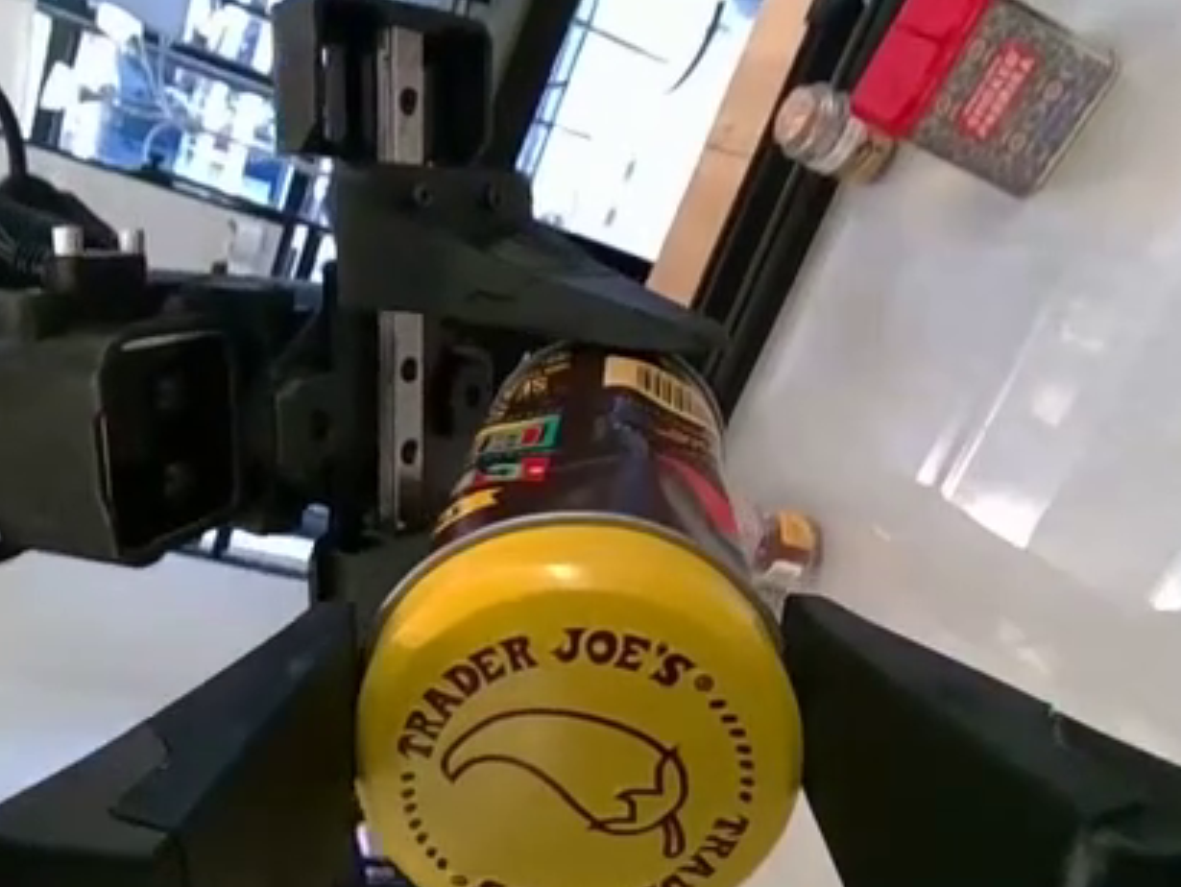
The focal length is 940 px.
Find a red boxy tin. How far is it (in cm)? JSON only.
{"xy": [983, 84], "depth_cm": 38.0}
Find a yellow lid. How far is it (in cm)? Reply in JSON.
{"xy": [580, 721], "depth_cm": 8.9}
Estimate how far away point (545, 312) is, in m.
0.177
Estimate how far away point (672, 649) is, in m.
0.086
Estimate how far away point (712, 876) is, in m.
0.095
